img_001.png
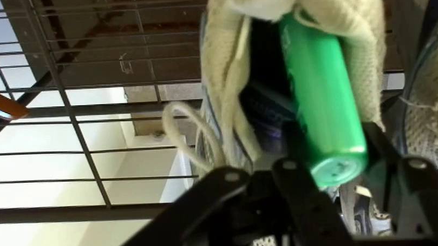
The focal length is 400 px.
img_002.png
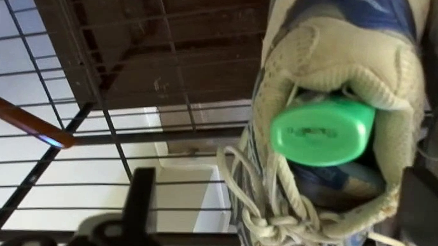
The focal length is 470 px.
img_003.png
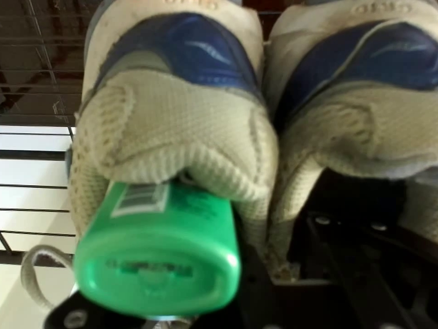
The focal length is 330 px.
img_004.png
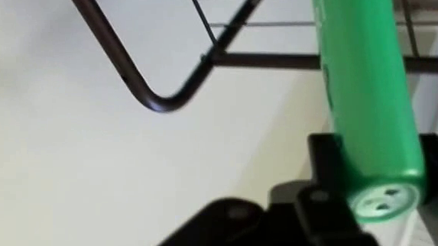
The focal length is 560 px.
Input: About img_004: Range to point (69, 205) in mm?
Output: 847 millimetres
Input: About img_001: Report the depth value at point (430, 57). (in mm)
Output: 176 millimetres
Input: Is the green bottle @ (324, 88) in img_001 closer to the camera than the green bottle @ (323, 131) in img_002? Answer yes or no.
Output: Yes
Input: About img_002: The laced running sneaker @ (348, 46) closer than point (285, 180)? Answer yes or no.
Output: Yes
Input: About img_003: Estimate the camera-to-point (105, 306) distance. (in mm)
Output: 82 millimetres
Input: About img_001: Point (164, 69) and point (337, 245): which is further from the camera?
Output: Point (164, 69)
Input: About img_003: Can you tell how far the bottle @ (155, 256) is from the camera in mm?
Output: 75 millimetres
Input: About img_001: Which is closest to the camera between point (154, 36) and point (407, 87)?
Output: Point (407, 87)
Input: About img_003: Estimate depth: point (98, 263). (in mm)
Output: 75 millimetres
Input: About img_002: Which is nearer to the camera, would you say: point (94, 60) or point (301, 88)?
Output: Point (301, 88)
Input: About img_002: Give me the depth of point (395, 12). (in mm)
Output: 218 millimetres
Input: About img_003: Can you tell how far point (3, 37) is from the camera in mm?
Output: 514 millimetres
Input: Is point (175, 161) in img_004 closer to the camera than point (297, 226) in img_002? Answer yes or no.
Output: No
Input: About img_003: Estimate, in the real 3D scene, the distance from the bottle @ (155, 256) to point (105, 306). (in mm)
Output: 21 millimetres
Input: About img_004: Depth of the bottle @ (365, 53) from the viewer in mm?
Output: 156 millimetres
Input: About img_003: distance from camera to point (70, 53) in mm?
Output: 531 millimetres
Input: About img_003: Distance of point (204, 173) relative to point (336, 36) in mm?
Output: 81 millimetres
